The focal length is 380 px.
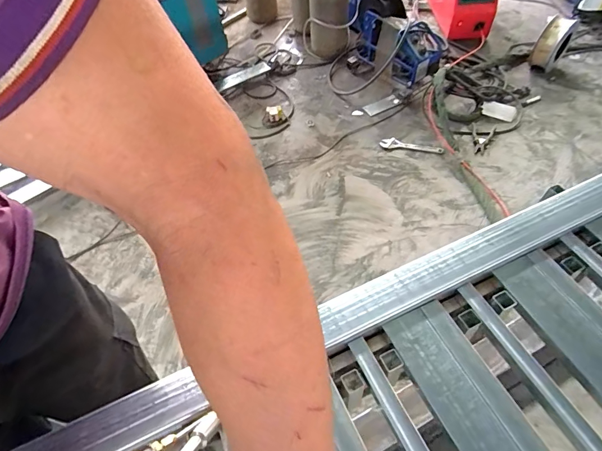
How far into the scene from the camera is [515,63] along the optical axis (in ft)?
6.903

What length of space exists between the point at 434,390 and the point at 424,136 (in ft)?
5.310

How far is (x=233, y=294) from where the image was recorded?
178 millimetres

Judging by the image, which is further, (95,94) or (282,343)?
(282,343)

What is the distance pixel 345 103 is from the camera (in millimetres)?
2048

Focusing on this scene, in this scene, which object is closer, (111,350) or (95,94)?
(95,94)

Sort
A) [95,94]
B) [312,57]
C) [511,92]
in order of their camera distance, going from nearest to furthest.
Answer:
[95,94] → [511,92] → [312,57]

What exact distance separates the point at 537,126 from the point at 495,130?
20.6cm

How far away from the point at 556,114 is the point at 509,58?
1.382ft

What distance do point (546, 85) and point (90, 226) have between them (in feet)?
7.775

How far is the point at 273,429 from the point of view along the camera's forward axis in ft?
0.667

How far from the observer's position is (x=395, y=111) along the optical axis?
199.6 cm

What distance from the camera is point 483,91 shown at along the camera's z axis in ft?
6.407

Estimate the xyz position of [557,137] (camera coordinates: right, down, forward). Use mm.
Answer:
(1216, -417, 1795)

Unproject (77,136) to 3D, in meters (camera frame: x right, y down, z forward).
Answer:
(-0.085, -0.034, 0.144)

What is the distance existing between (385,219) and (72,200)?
140.4cm

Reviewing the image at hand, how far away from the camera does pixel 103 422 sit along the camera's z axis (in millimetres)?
390

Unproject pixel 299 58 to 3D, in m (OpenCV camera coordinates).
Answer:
(-0.012, -1.035, 2.336)

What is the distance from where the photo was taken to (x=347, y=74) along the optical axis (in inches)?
83.54

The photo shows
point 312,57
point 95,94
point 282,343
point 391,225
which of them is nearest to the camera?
point 95,94

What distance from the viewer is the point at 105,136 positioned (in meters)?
0.147

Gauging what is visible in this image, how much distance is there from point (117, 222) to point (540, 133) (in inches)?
78.62
